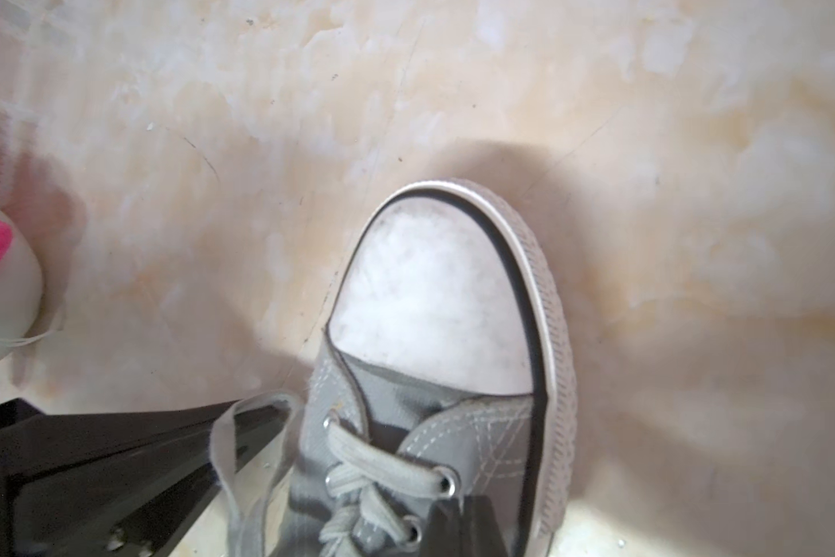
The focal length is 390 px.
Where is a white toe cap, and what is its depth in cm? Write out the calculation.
Position in the image: (433, 293)
Endpoints: (351, 265), (521, 318)
Size in pixels = √((521 - 351)² + (318 - 265)²) = 178 px
Real size ≈ 5.6 cm
Depth = focal length × real size / size in pixels = 390 × 5.6 / 178 = 12.3 cm
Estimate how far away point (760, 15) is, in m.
0.115
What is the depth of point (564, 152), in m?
0.136
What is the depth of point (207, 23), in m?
0.234
